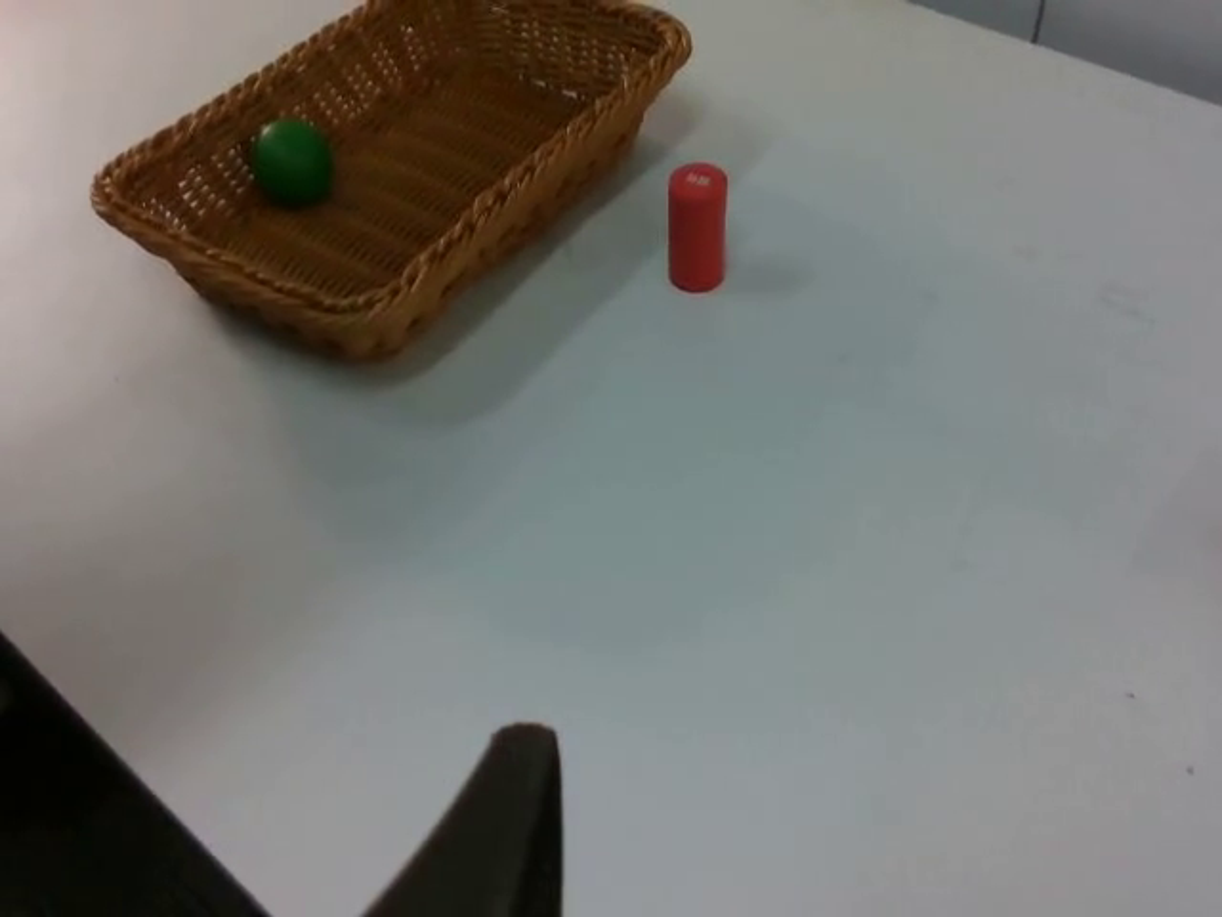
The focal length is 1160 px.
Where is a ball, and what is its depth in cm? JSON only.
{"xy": [293, 161], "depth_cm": 63.0}
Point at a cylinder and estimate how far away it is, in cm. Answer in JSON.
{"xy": [697, 228], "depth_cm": 58.2}
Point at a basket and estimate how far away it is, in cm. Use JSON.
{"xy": [384, 316], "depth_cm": 52.7}
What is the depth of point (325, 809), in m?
0.430
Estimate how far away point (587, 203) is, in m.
0.669
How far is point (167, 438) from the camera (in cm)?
55.8
